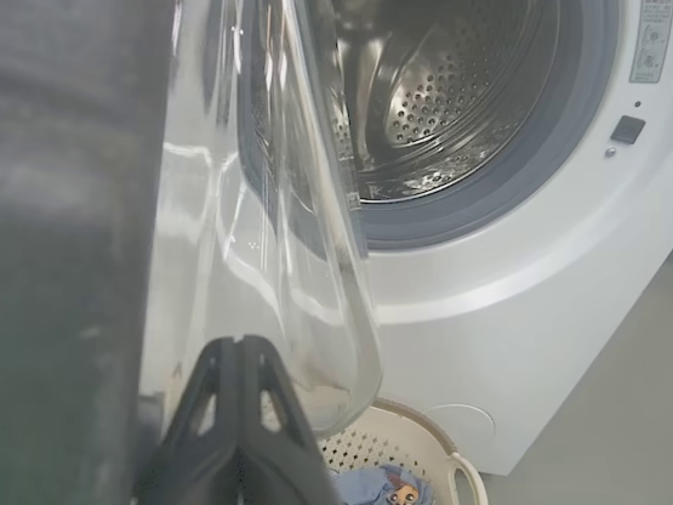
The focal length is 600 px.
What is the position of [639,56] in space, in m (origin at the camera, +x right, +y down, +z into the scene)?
(0.233, -0.153, 0.499)

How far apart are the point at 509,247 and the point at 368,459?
0.274 metres

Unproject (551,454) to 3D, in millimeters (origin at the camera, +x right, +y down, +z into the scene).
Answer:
(279, 266, 844)

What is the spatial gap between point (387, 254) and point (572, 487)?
43.5 cm

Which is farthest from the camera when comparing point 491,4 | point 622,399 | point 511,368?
point 622,399

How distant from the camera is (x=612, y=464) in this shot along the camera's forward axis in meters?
0.859

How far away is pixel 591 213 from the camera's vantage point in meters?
0.577

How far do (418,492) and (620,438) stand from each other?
0.439m

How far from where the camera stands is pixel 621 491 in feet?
2.695

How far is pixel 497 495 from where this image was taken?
0.757 meters

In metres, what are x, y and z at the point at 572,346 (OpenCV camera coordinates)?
(0.236, 0.095, 0.650)

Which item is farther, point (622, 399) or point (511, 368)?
point (622, 399)

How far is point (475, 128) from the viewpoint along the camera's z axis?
546 mm

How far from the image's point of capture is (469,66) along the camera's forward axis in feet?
1.695

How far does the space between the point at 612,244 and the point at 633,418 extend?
0.486 m

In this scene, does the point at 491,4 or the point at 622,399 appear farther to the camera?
the point at 622,399

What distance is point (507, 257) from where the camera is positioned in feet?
1.975

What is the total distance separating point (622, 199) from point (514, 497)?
39.8 cm

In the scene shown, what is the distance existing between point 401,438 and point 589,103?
0.371m

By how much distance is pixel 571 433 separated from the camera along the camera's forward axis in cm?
88.9

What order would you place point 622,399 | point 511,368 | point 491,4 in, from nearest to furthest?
1. point 491,4
2. point 511,368
3. point 622,399

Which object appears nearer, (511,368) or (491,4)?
(491,4)

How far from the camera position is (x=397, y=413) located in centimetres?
65.1
